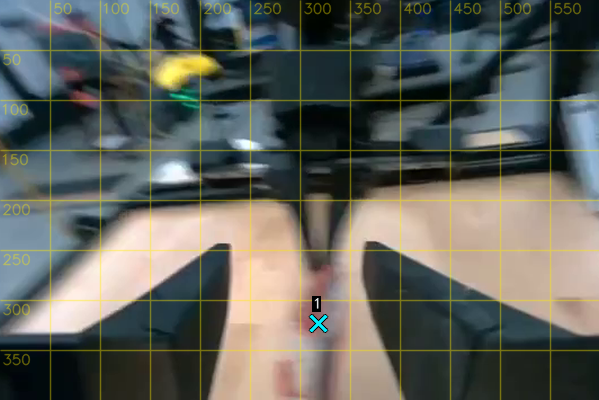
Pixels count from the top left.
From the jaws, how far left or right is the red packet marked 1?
0.017 meters to the right
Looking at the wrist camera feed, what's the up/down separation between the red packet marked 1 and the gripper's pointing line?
0.068 meters down
